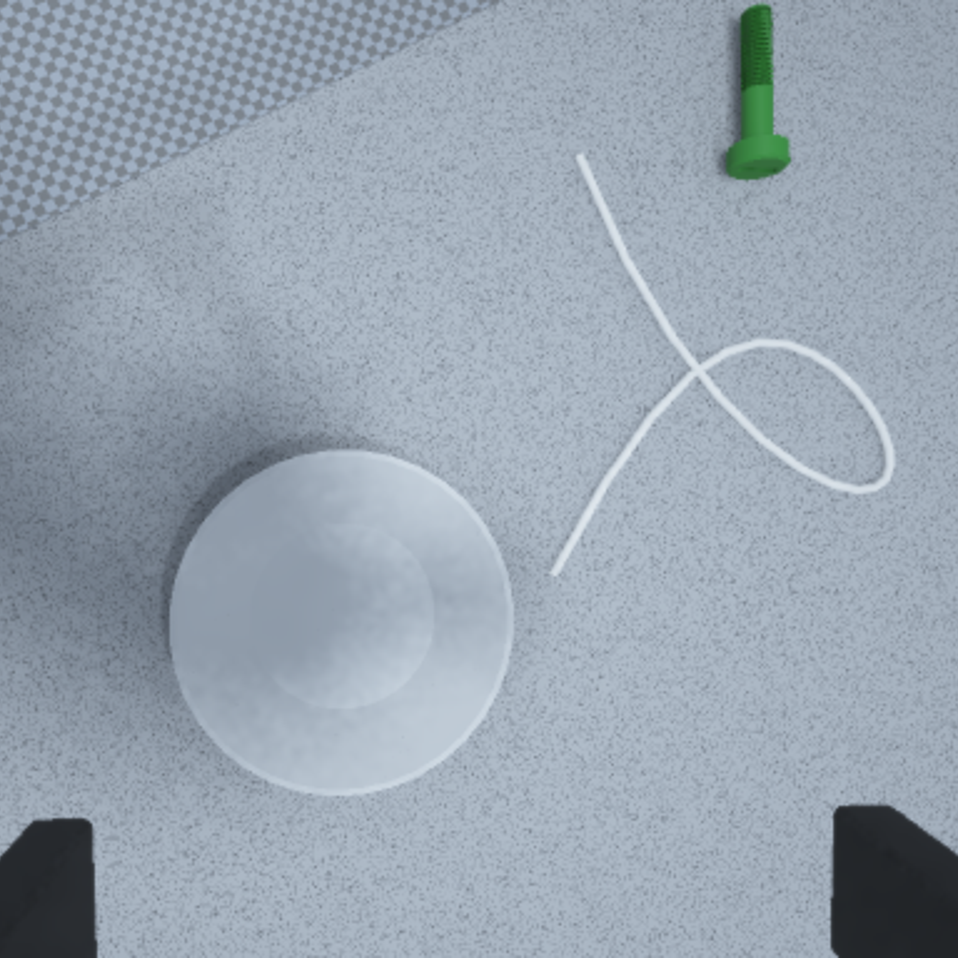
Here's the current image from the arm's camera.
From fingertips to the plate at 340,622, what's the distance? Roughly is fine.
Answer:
296 mm
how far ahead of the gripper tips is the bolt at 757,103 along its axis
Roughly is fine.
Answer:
319 mm
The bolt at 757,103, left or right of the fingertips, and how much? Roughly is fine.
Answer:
184 mm to the right
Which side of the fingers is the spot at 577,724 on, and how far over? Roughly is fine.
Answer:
91 mm to the right
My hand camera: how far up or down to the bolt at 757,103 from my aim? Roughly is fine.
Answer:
227 mm up
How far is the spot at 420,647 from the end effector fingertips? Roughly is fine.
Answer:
299 mm
